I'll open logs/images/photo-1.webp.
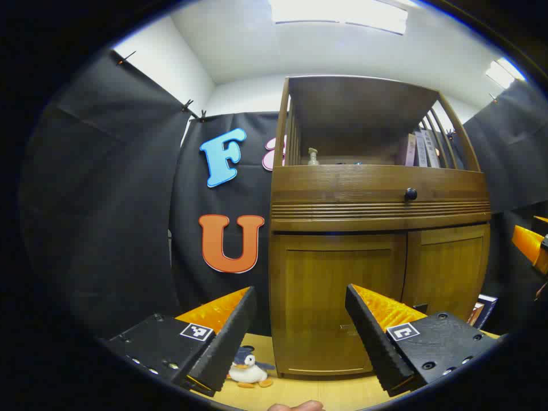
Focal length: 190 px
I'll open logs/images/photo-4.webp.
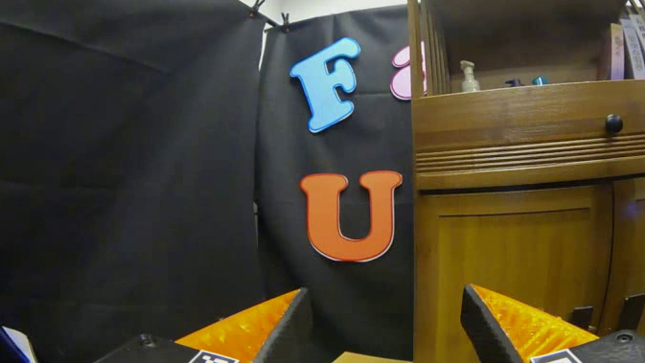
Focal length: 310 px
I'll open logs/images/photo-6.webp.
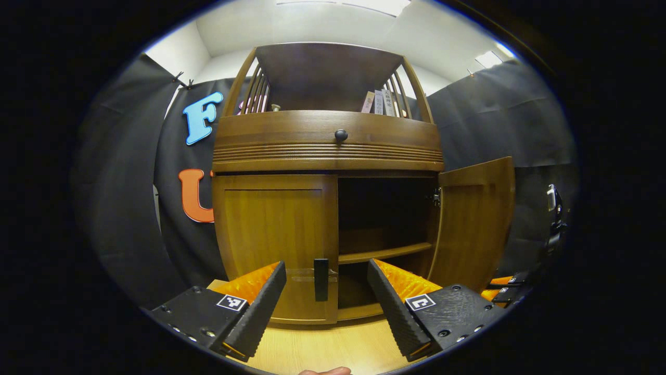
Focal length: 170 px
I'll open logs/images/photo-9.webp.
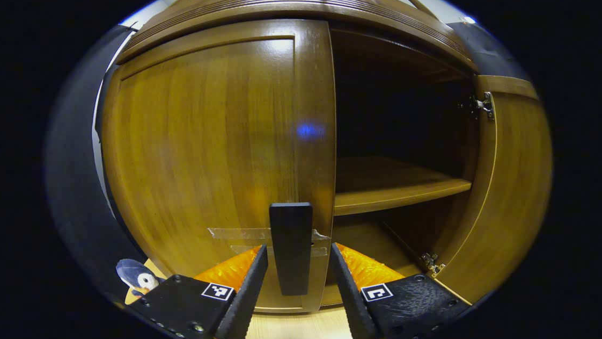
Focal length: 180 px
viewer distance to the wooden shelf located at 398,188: 20.4 centimeters
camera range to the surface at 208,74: 10.7 centimeters
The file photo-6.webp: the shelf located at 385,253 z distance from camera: 35.4 centimeters
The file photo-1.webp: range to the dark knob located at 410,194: 27.5 centimeters
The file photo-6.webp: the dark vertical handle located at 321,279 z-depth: 31.4 centimeters
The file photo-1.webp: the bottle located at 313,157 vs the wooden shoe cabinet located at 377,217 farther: the bottle
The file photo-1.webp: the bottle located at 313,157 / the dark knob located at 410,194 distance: 50.6 centimeters
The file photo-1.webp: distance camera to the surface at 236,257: 74.5 centimeters
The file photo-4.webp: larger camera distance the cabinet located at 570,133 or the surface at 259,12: the surface at 259,12
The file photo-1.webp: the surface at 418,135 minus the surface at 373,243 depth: 19.0 centimeters
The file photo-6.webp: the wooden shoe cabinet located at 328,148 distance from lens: 31.7 centimeters
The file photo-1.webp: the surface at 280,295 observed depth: 31.9 centimeters
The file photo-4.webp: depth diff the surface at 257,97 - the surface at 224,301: 20.9 centimeters
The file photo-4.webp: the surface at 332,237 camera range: 87.5 centimeters
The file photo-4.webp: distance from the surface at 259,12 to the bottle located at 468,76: 83.3 centimeters
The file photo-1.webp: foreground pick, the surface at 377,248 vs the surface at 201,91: the surface at 377,248
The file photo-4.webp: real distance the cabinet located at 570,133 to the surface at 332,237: 69.9 centimeters
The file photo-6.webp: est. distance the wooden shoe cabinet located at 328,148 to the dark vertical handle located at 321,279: 31.6 centimeters
